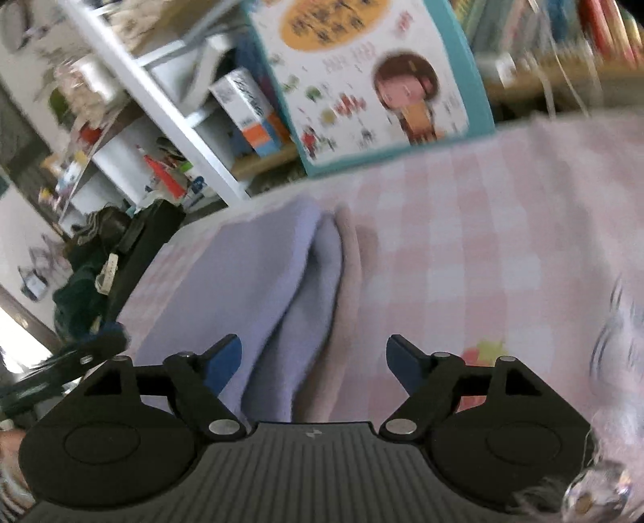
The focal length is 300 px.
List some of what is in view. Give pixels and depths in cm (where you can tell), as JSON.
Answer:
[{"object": "lavender garment", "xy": [257, 282]}, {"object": "large picture book", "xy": [370, 77], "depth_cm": 28.0}, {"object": "pink checked cloth", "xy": [463, 249], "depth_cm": 19.3}]

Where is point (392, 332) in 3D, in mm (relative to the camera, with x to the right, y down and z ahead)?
(52, 41, 184)

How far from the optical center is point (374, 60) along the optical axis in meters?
0.27

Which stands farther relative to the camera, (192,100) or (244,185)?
(244,185)

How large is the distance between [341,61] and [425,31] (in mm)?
104

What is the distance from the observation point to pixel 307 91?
32.8cm

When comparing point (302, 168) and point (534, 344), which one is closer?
point (534, 344)

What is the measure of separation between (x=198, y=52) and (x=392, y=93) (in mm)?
462

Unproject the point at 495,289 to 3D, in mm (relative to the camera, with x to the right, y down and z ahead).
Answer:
(113, 13, 160)

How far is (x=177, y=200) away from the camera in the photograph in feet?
2.23

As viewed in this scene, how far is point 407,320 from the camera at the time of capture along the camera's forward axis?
0.18 metres

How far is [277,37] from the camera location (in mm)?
300

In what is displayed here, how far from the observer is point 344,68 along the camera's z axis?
28.9 centimetres

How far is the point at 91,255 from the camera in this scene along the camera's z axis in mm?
619

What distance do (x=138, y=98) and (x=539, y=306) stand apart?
562 millimetres

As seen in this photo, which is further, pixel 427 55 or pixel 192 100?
pixel 192 100

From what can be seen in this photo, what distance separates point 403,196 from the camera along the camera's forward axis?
0.27 m

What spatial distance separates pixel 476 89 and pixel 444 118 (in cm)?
5.0
